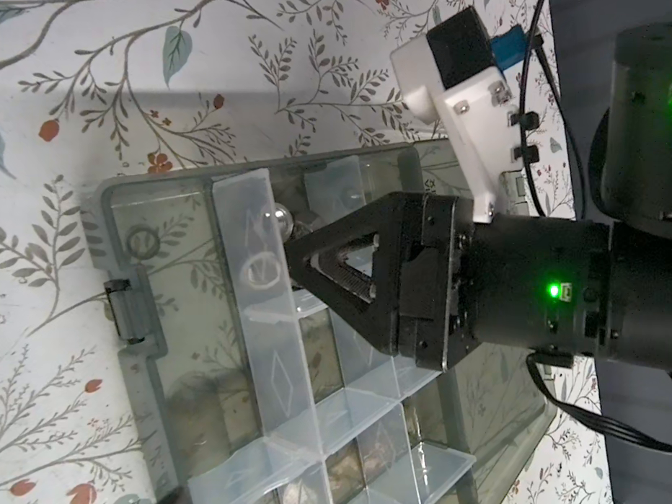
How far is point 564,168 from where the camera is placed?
0.58 m

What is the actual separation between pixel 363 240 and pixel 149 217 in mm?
116

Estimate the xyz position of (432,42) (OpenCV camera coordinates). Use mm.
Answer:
(45, -89, 215)

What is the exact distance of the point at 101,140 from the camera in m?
0.27

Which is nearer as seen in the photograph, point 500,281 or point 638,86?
point 638,86

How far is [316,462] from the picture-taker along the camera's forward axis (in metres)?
0.27

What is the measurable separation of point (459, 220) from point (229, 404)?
182 millimetres

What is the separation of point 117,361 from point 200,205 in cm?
8.5

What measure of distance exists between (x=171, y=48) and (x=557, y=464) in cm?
54.9

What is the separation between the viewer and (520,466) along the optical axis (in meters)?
0.45

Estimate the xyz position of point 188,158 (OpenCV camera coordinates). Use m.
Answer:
(-0.078, -0.049, 0.292)

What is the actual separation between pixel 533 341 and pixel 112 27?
251 mm

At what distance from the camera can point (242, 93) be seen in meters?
0.31

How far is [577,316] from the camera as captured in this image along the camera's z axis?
0.593 feet

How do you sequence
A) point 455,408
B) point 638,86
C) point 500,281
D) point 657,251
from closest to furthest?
point 638,86, point 657,251, point 500,281, point 455,408

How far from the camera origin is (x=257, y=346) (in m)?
0.29

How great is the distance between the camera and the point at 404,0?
0.41 meters

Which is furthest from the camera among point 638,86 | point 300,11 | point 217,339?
point 300,11

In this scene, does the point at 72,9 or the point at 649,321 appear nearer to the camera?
the point at 649,321

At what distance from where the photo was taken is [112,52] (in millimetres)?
271

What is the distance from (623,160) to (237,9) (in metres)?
0.25

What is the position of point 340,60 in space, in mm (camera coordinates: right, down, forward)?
(6, -131, 360)

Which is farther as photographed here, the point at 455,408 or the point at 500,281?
the point at 455,408
